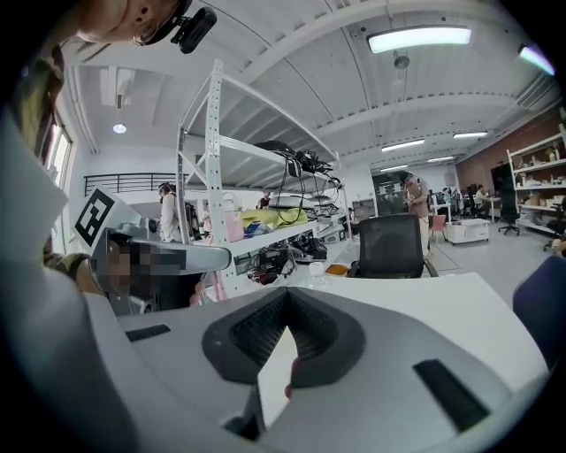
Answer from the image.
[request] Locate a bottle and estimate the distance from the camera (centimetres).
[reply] (317,269), 26.3cm
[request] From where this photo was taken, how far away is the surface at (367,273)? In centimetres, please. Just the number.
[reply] 91.2
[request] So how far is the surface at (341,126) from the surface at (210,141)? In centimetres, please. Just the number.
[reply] 287.2
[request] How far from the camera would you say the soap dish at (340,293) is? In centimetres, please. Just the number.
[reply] not in the image
